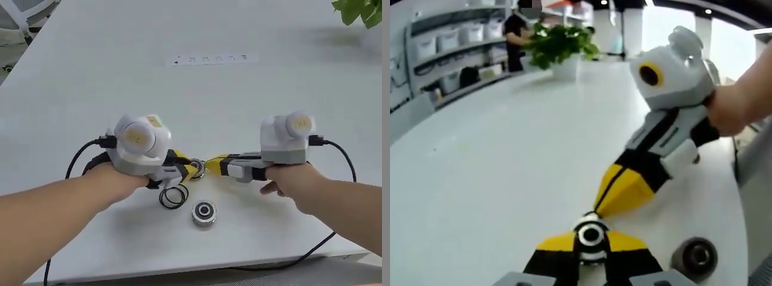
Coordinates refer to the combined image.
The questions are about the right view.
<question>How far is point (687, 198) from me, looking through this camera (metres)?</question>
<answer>0.156 m</answer>
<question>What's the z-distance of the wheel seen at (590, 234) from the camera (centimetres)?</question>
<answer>11.6 cm</answer>
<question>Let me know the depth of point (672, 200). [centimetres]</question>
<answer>15.8 cm</answer>
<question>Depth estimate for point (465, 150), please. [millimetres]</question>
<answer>278 mm</answer>
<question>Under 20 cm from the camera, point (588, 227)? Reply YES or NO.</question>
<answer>YES</answer>
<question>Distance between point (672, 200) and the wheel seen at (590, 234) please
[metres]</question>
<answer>0.104 m</answer>
